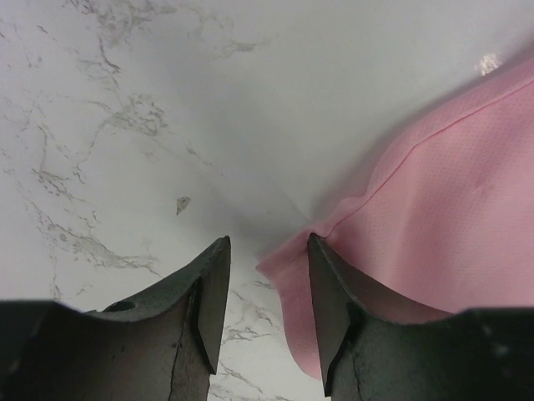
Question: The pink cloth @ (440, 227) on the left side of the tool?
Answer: no

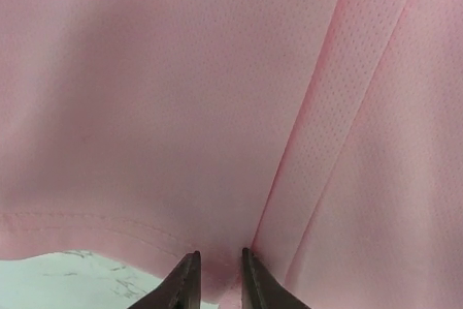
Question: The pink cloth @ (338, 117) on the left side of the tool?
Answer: no

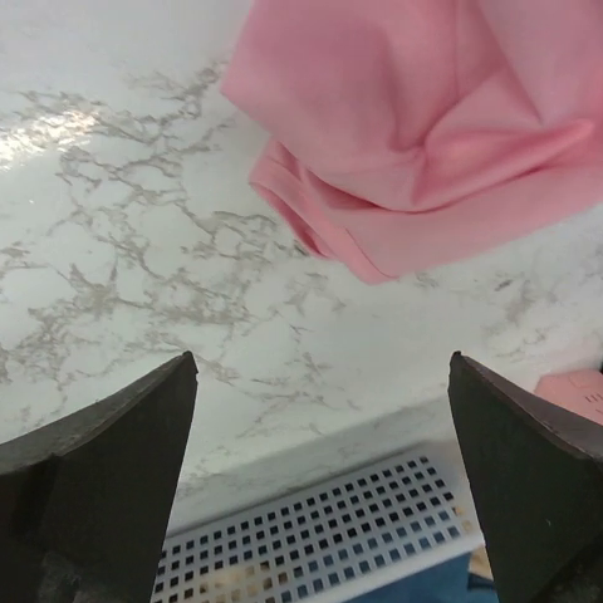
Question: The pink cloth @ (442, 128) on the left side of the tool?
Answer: no

